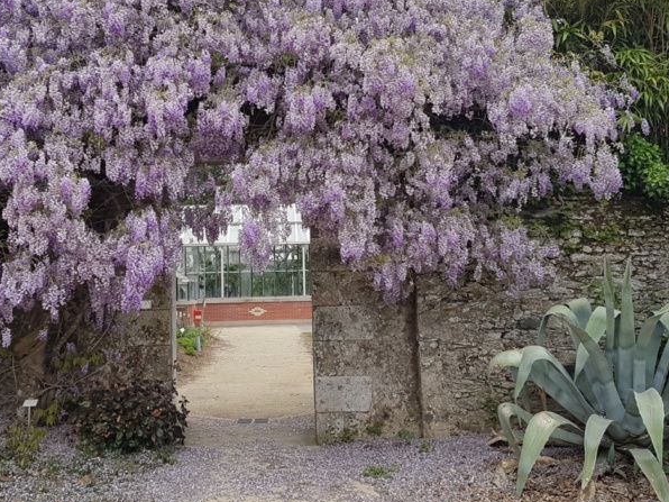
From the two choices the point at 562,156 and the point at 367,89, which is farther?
the point at 562,156

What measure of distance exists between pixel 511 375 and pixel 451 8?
3489 mm

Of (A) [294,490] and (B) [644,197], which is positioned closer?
(A) [294,490]

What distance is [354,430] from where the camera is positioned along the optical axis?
7828 mm

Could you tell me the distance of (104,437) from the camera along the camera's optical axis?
676 centimetres

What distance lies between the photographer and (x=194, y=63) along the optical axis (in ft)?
19.4

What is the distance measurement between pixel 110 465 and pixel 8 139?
9.09ft

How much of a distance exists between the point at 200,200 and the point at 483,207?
8.33 feet

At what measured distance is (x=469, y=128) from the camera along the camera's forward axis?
23.8 ft

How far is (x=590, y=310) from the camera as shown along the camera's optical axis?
21.8 ft

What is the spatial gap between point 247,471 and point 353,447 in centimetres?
122

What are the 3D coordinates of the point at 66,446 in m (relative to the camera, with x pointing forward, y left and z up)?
(6.82, 2.34, -1.70)

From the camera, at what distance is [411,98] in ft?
19.9

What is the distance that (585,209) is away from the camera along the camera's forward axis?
25.9 ft

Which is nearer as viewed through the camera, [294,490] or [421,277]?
[294,490]

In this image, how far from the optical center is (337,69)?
20.2ft

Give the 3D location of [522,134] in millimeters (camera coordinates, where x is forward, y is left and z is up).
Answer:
(6714, -1576, 988)

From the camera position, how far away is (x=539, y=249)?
288 inches

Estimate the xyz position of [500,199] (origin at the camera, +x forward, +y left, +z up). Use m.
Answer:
(7.04, -1.45, 0.46)

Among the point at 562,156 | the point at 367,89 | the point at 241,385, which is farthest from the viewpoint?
the point at 241,385

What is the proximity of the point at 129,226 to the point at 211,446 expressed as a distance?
288 centimetres

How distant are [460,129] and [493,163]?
420 mm

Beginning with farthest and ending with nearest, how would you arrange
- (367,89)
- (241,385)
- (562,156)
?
(241,385), (562,156), (367,89)
